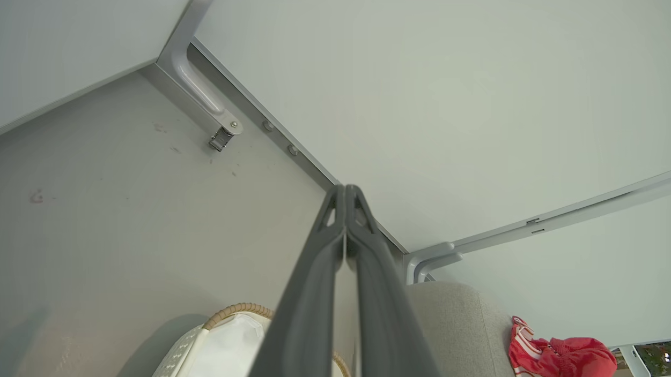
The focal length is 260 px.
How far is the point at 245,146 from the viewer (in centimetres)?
68.1

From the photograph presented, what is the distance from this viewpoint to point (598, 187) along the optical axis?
643 mm

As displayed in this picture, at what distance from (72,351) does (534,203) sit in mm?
992

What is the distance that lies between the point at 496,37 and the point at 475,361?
2.043 feet

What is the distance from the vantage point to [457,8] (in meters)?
0.454

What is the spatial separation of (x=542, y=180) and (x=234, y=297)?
2.575ft

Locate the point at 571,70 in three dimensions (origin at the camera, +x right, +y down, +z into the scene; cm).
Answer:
(46.4, -23.1, 48.3)

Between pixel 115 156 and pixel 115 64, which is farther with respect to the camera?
pixel 115 156

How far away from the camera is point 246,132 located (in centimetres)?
70.3

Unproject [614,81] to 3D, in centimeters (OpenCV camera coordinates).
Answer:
(55.3, -21.2, 47.7)

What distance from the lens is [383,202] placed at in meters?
0.819

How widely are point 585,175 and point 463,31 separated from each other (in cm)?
49.3

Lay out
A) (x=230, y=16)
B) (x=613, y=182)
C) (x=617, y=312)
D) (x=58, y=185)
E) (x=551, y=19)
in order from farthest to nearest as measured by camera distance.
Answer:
(x=617, y=312) > (x=613, y=182) > (x=230, y=16) > (x=551, y=19) > (x=58, y=185)

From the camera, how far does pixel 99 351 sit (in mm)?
342

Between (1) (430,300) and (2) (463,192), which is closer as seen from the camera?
(1) (430,300)

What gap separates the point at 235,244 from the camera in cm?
55.8

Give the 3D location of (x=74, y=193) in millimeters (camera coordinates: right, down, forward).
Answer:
(-399, 8, 384)

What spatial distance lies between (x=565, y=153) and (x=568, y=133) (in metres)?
0.058

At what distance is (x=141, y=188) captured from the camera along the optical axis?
0.461 m

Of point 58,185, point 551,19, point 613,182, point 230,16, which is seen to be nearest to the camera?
point 58,185

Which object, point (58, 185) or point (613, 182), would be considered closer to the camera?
point (58, 185)

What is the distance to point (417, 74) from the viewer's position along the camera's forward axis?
1.793 feet

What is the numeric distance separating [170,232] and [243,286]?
6.95 inches
